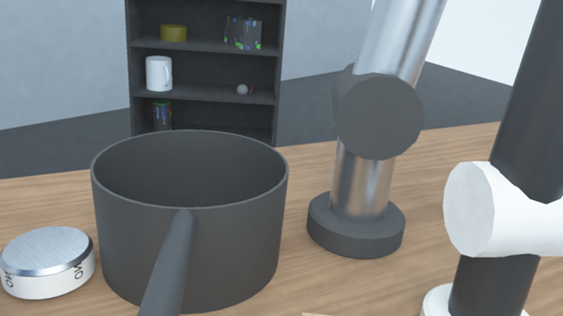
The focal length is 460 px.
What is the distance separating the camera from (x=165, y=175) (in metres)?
0.578

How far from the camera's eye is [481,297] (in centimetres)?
38.1

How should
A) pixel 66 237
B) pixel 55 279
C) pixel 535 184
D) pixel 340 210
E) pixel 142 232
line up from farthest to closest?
1. pixel 340 210
2. pixel 66 237
3. pixel 55 279
4. pixel 142 232
5. pixel 535 184

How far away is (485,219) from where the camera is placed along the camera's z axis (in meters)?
0.343

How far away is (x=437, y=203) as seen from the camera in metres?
0.694

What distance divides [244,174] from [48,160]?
2.068 metres

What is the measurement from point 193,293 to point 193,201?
0.191 m

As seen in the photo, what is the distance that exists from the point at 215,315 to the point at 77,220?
0.801 ft

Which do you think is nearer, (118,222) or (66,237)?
(118,222)

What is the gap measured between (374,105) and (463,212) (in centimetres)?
15.4

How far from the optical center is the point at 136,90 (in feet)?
5.442

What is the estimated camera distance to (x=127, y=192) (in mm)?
545

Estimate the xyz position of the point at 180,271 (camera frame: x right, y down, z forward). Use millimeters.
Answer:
(-63, 70, 286)

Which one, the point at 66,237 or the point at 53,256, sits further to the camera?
the point at 66,237

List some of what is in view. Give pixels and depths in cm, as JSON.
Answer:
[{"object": "can", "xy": [47, 263], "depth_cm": 43.8}, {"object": "pot", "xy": [222, 231], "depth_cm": 41.0}]

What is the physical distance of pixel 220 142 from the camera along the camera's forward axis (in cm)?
57.5

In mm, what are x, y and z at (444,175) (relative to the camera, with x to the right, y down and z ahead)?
(278, 31, 792)

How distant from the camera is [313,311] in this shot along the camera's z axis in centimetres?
45.5
